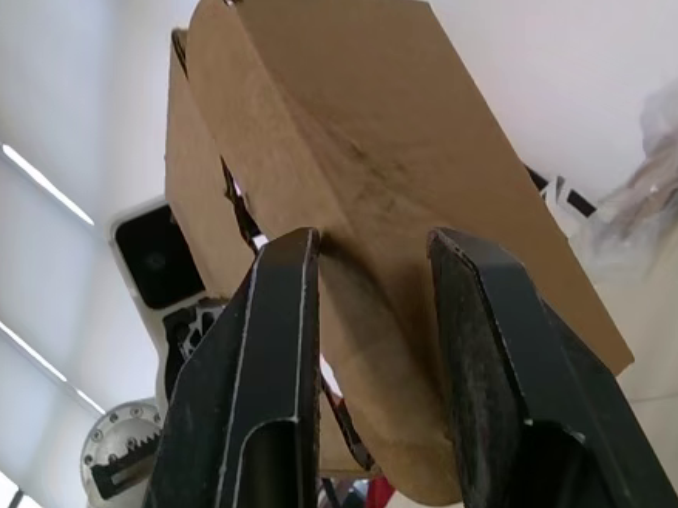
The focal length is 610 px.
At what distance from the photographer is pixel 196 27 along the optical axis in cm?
12.6

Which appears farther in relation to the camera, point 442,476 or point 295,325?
point 442,476

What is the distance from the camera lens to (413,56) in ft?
0.471

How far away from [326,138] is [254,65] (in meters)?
0.020

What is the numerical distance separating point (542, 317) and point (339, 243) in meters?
0.042

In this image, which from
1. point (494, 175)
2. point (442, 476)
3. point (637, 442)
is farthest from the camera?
point (494, 175)

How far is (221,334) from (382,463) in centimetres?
5.0

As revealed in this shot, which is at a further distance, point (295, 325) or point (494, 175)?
point (494, 175)

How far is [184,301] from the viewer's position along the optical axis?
25.5 centimetres

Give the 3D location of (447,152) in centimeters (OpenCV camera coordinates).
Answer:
(2.4, -2.2, 13.1)

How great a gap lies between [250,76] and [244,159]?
2.0 cm

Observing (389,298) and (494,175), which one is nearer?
(389,298)

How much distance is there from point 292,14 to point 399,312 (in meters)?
0.065

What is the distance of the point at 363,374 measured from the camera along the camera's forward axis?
0.105 m

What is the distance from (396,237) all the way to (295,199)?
0.067ft

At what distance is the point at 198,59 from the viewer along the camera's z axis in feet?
0.425

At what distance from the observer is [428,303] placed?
0.333 ft

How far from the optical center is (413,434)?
0.098 m

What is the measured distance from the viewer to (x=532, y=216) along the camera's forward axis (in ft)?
0.457

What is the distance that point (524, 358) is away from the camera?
6.5cm

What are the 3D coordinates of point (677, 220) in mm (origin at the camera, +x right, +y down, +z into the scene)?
(316, -32, 561)

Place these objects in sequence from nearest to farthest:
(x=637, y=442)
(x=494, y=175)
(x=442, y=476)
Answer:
(x=637, y=442)
(x=442, y=476)
(x=494, y=175)

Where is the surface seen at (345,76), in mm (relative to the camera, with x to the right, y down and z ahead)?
(1, -36, 121)
